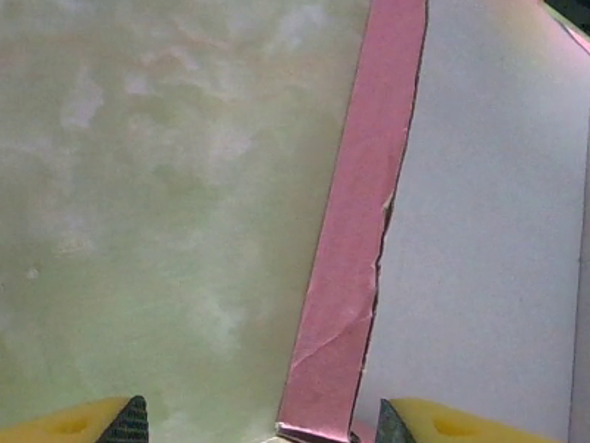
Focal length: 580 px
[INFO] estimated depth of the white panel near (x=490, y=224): 20.9 centimetres.
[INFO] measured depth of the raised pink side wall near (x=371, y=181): 16.0 centimetres.
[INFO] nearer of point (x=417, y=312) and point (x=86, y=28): Point (x=86, y=28).
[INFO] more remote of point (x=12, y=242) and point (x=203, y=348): Point (x=203, y=348).
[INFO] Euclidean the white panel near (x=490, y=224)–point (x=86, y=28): 14.9 centimetres.
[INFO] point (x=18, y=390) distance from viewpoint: 11.1 centimetres.
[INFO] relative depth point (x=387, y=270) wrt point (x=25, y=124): 5.7 centimetres.
